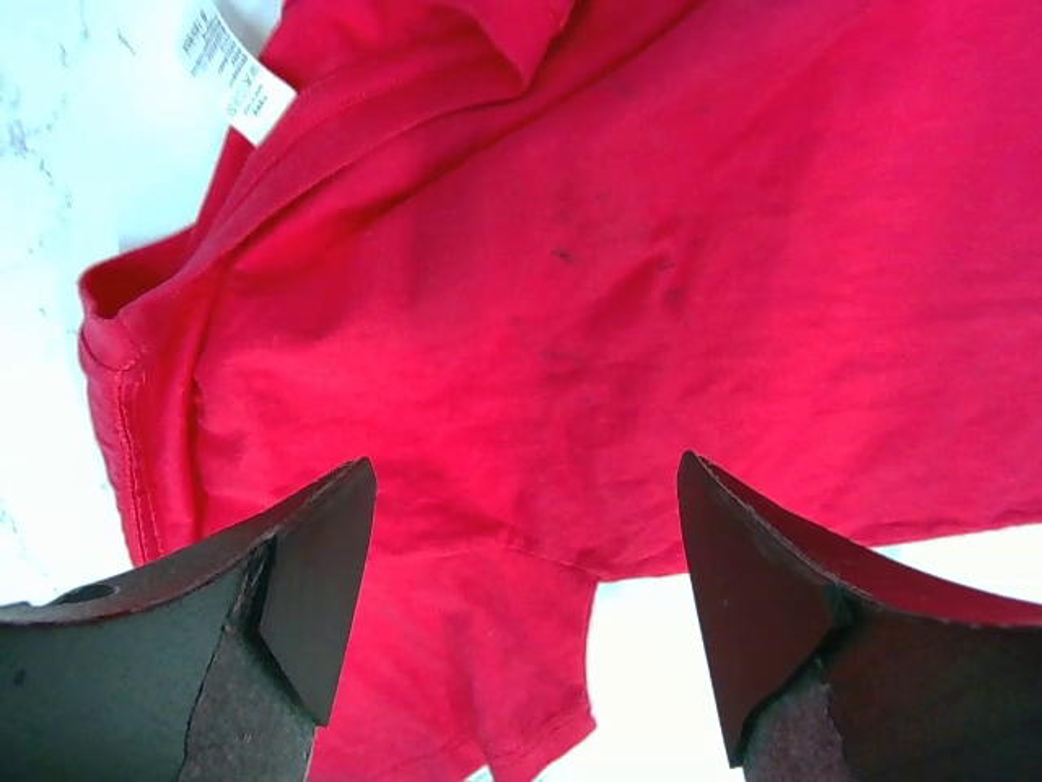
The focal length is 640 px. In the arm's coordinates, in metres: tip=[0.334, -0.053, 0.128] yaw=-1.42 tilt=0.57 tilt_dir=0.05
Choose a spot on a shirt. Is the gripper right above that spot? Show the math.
Shirt: pixel (652, 277)
Spot straight below the gripper: (508, 353)
Offset right in the image ~ 0.056 m
Offset up in the image ~ 0.030 m
Image right, in the arm's axes = (cos(yaw), sin(yaw)) = (cos(-1.42), sin(-1.42)) = (0.150, -0.989)
Image up, in the arm's axes = (-sin(yaw), cos(yaw)) = (0.989, 0.150)
Move = offset right * image right + offset up * image up = 0.056 * (0.150, -0.989) + 0.030 * (0.989, 0.150) = (0.038, -0.051) m
New position = tip + move = (0.334, -0.053) + (0.038, -0.051) = (0.372, -0.104) m
Distance to move = sqrt(0.038**2 + (-0.051)**2) = 0.064 m
Lined up (within 0.02 m)? 0.064 >= 0.02, so no
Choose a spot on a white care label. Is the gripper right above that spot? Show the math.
White care label: pixel (228, 65)
Spot straight below the gripper: (508, 353)
Offset right in the image ~ -0.094 m
Offset up in the image ~ 0.105 m
Image right, in the arm's axes = (cos(yaw), sin(yaw)) = (cos(-1.42), sin(-1.42)) = (0.150, -0.989)
Image up, in the arm's axes = (-sin(yaw), cos(yaw)) = (0.989, 0.150)
Move = offset right * image right + offset up * image up = -0.094 * (0.150, -0.989) + 0.105 * (0.989, 0.150) = (0.090, 0.109) m
New position = tip + move = (0.334, -0.053) + (0.090, 0.109) = (0.424, 0.056) m
Distance to move = sqrt(0.090**2 + 0.109**2) = 0.141 m
Lined up (within 0.02 m)? 0.141 >= 0.02, so no
